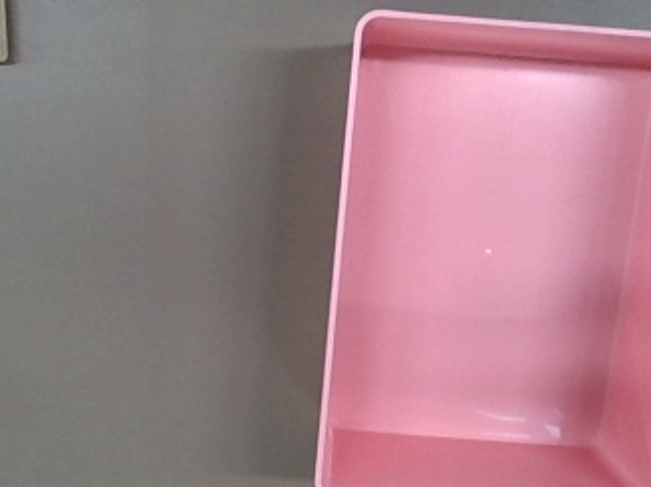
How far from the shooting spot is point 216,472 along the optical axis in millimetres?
622

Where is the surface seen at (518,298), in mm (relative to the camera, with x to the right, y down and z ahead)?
(149, 43, 611)

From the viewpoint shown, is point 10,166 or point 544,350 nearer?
point 10,166

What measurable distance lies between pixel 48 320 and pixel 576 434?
16.94 inches

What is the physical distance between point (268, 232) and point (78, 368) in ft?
0.613

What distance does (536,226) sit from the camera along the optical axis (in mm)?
603

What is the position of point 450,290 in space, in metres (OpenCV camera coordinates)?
(0.096, 0.037, 0.608)

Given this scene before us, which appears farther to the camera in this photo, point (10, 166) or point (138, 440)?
point (138, 440)

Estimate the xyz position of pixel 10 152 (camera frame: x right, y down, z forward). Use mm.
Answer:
(-240, -69, 574)

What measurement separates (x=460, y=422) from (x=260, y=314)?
0.183 m

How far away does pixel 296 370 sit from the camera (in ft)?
2.006

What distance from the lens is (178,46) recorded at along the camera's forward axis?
1.859ft

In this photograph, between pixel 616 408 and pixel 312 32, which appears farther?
pixel 616 408

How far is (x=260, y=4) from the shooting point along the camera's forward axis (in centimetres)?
56.5

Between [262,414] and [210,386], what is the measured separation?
0.047 metres

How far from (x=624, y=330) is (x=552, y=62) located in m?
0.211

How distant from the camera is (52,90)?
22.35 inches

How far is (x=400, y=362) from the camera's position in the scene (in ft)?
2.022

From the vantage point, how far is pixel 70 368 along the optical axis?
60.3cm

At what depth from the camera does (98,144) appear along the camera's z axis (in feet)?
1.890

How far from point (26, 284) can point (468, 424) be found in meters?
0.367
